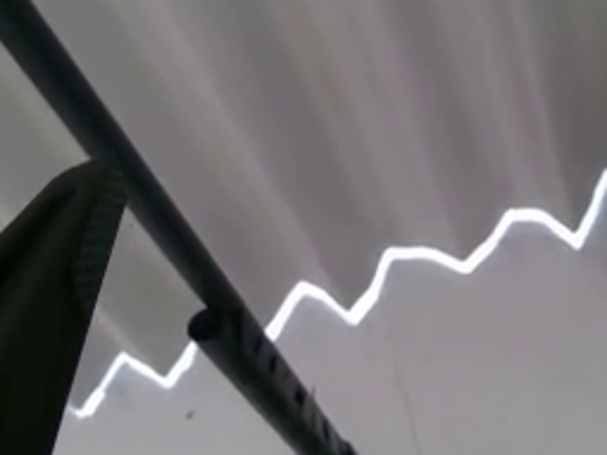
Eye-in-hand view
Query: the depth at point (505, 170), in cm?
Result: about 125.2 centimeters
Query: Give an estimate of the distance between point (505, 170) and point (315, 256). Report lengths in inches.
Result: about 13.5 inches
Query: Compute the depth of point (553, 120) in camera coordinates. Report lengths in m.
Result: about 1.175 meters
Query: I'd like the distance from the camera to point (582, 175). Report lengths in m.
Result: about 1.265 meters
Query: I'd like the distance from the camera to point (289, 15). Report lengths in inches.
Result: about 39.8 inches
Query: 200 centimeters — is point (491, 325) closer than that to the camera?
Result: yes
